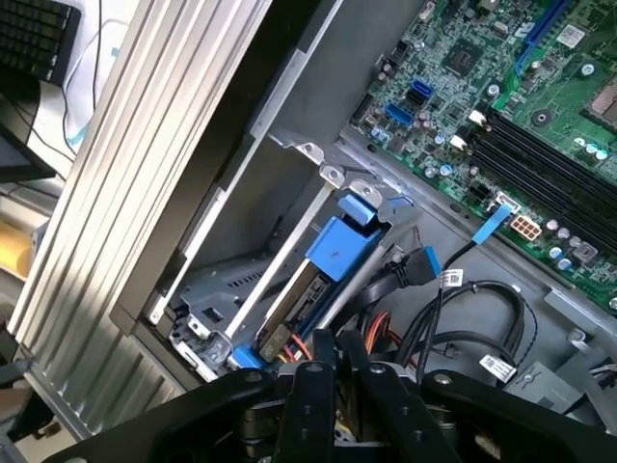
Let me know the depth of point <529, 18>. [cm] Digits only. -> 26.5
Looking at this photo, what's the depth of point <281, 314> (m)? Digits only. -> 0.208
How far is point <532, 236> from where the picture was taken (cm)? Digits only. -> 27.3
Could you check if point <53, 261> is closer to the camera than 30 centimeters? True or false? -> false
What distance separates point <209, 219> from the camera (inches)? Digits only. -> 8.1
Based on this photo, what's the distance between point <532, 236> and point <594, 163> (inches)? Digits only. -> 2.5
